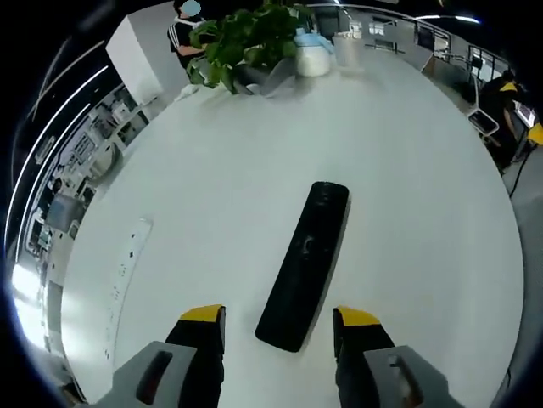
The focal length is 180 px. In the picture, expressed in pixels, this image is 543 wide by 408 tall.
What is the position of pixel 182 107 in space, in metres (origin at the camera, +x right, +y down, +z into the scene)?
(-0.366, -0.413, 0.502)

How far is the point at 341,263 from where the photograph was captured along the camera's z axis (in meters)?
0.147

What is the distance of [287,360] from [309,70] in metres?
0.572

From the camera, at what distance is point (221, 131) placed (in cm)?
30.4

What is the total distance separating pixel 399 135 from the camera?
208 mm

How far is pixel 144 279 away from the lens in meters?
0.181

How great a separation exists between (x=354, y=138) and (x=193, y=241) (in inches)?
9.92

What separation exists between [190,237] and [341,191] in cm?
17.8

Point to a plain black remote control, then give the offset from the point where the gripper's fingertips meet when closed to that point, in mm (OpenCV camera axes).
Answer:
[304,265], offset (22, -11, 20)

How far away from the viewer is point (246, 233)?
0.182 meters

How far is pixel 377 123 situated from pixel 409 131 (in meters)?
0.058

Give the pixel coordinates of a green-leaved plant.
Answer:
[246,38]

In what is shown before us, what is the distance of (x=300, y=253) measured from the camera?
150 millimetres

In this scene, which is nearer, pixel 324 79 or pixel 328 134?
pixel 328 134

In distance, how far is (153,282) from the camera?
0.176 m

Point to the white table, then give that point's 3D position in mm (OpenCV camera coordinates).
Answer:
(407, 195), at (141, -24, 161)

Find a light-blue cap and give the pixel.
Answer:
(309, 40)

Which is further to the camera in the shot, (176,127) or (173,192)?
(176,127)

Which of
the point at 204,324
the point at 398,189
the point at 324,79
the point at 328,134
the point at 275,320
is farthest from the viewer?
the point at 324,79

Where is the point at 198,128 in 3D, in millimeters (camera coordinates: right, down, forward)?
(-189, -205, 343)

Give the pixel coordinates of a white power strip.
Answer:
(125,270)

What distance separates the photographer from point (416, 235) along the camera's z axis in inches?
5.50
